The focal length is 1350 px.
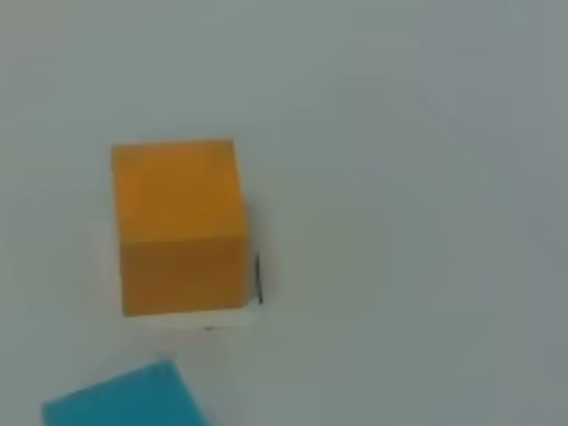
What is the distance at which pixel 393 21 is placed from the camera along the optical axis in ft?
1.788

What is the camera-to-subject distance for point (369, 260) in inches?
18.23

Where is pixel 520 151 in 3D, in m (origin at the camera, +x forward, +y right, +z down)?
(0.502, 0.086, -0.022)

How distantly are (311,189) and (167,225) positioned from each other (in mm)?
82

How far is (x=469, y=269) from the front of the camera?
46.3 cm

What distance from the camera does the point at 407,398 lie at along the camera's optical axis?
42.7 centimetres

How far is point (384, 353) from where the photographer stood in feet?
1.436

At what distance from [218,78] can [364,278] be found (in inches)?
4.21

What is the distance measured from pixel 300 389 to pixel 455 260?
0.254ft

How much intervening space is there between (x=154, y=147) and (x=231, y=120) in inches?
2.76

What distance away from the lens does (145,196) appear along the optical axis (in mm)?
423

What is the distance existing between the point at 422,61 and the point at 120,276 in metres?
0.170

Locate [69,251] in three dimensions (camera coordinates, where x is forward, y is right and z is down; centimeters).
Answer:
(45.5, -7.3, 1.3)

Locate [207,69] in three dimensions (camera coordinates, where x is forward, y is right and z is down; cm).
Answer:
(51.9, -2.9, -5.5)

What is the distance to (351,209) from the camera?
477mm

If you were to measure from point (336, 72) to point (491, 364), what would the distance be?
14.2 centimetres

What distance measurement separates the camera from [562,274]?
0.466m

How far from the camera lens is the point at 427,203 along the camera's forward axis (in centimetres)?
48.2
